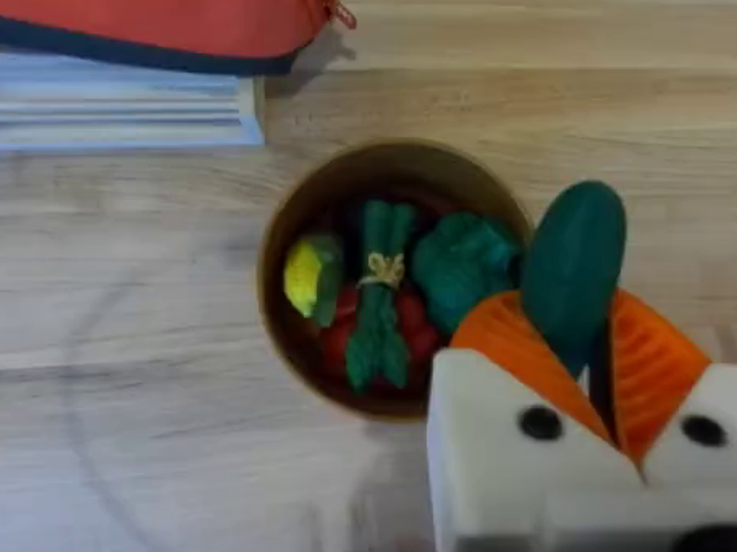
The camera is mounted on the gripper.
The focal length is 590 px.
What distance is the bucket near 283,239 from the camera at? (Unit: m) 0.301 metres
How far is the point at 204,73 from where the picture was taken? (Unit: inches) 12.6 inches
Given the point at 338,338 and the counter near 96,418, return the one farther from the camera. the counter near 96,418
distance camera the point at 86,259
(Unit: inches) 14.7 inches
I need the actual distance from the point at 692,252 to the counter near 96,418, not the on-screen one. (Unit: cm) 40.1 centimetres
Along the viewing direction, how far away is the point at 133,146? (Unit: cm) 37.8 centimetres
